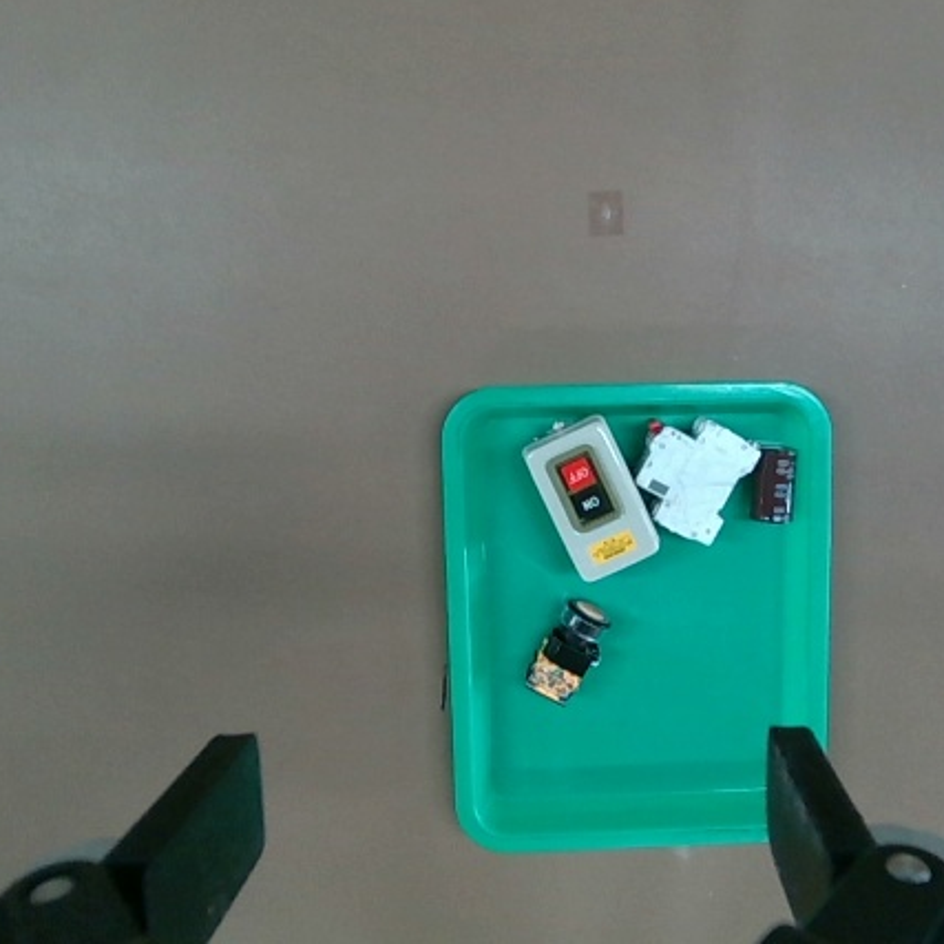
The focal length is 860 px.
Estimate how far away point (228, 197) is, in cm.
57.6
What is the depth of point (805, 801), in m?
0.123
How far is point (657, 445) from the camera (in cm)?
57.1
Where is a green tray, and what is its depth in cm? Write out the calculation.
Pixel: (741, 770)
Edges: (635, 385), (645, 845)
Span in the image = √((645 - 635)² + (845 - 385)²) = 460 px
Physical span ≈ 32.9 cm
Distance from the camera = focal length · physical span / span in the image = 860 · 32.9 / 460 = 61.5 cm
